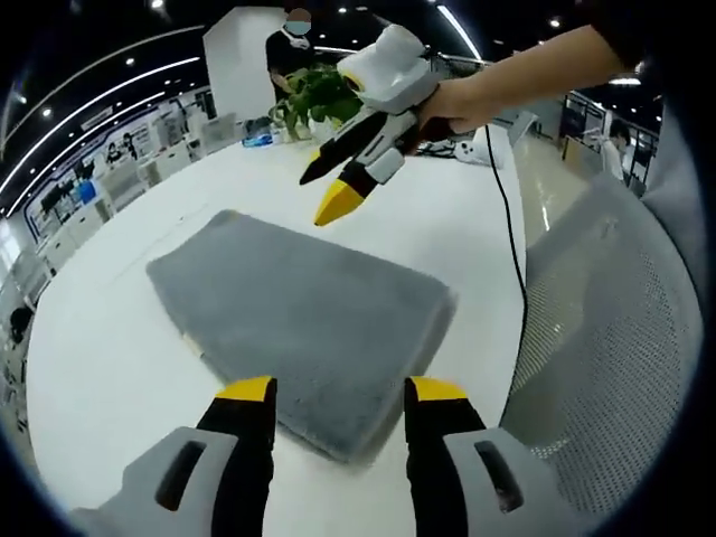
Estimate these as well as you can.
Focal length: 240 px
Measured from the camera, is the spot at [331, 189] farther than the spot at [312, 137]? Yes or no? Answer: No.
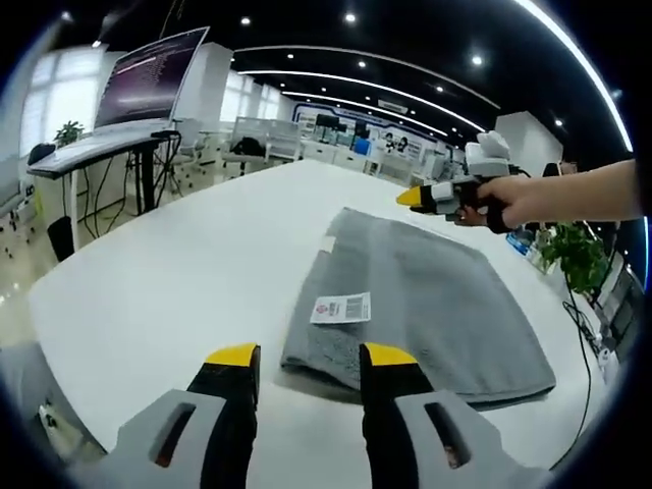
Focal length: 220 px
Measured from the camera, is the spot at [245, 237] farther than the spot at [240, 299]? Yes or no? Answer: Yes.
